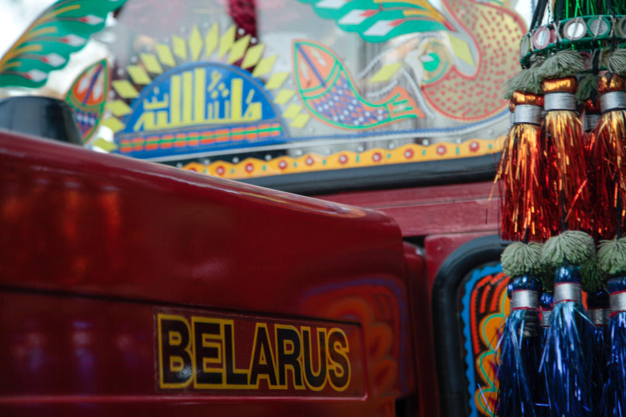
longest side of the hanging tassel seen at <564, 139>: 0.2 m
